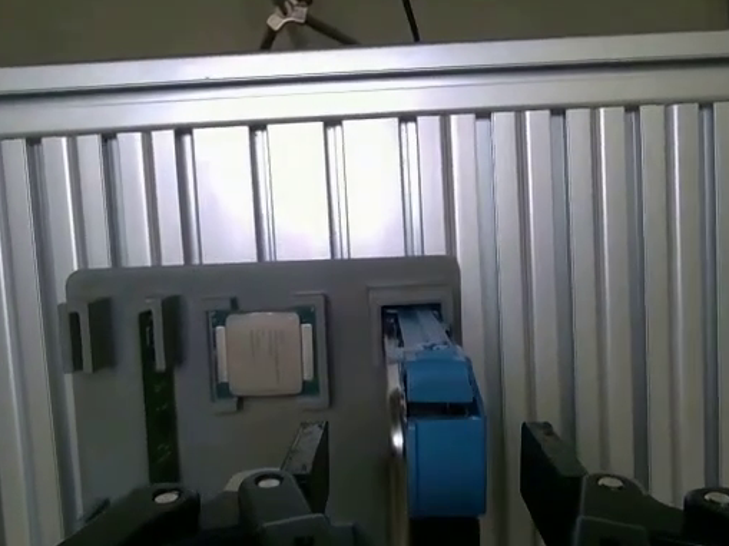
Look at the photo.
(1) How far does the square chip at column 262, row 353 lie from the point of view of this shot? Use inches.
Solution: About 10.9 in from the camera.
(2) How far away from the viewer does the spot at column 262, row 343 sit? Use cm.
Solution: Close to 27.7 cm.
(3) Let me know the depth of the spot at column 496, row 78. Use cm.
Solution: 28.6 cm, roughly.
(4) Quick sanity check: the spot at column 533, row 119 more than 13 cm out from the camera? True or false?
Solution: true
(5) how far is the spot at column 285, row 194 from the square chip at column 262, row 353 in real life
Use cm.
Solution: Close to 8.1 cm.
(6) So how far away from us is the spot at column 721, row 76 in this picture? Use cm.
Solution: Its depth is about 28.5 cm.
